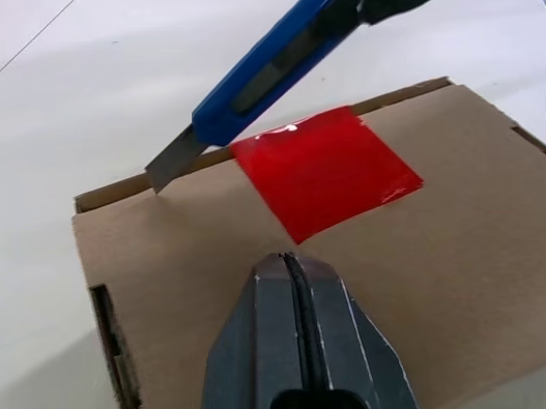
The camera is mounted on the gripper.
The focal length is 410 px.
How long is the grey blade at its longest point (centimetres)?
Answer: About 2.2 cm.
